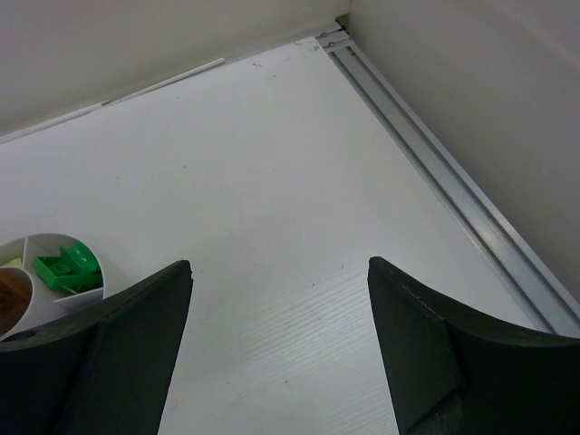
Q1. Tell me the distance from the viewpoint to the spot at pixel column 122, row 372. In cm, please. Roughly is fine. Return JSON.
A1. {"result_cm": 9}

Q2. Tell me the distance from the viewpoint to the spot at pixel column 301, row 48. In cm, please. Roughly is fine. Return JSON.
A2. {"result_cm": 57}

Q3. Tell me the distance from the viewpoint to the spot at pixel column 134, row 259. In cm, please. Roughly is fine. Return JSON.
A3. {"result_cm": 41}

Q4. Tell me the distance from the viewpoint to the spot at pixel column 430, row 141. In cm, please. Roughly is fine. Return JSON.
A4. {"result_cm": 47}

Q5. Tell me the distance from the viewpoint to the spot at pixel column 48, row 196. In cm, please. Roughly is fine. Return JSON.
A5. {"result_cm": 47}

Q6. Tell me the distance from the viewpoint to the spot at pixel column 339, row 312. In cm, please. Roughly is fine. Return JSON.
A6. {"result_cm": 37}

